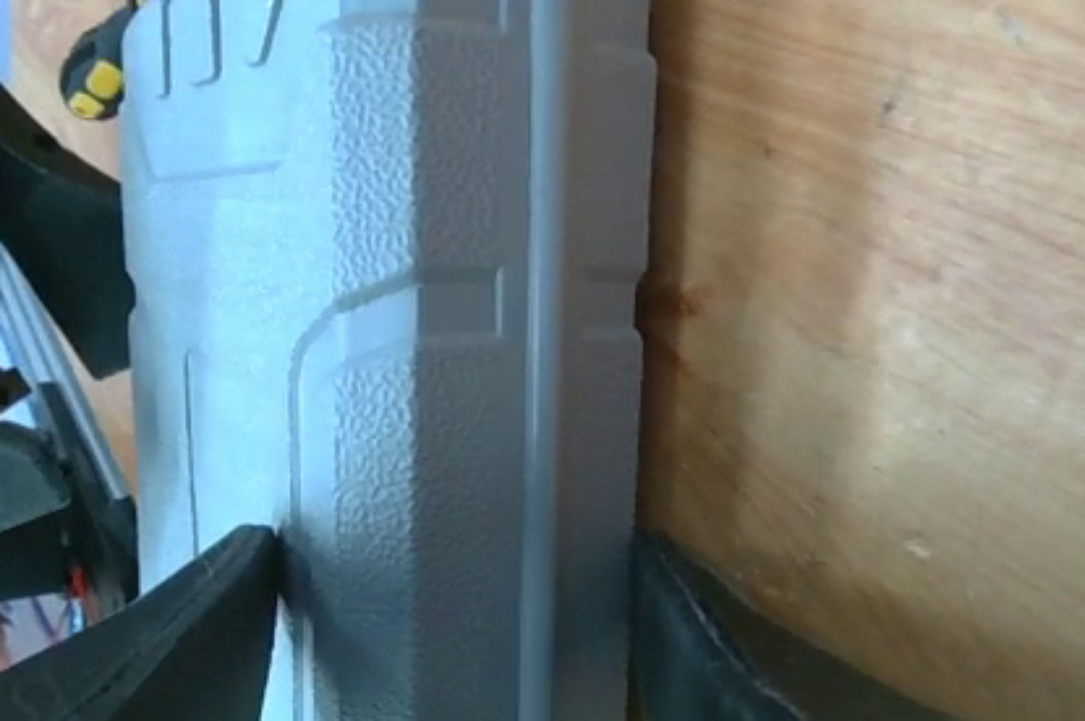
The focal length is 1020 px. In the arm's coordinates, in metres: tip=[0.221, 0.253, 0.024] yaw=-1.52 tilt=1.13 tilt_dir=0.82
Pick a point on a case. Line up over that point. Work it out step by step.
Case: pixel (388, 121)
Spot straight below the gripper: (461, 555)
Error right in the picture ≈ 0.014 m, after correcting for the viewing angle (in raw pixels, the point is left of the landing spot)
Error up in the picture ≈ 0.058 m
Picture right, in the arm's axes = (cos(yaw), sin(yaw)) = (cos(-1.52), sin(-1.52)) = (0.051, -0.999)
Picture up, in the arm's axes = (-sin(yaw), cos(yaw)) = (0.999, 0.051)
Move = error right · picture right + error up · picture up = 0.014 · (0.051, -0.999) + 0.058 · (0.999, 0.051) = (0.059, -0.011) m
Target = tip + move = (0.221, 0.253) + (0.059, -0.011) = (0.280, 0.242) m
Length of the move = √(0.059² + (-0.011)²) = 0.060 m
Lined up to begin with (within 0.02 m)? 0.060 ≥ 0.02, so no
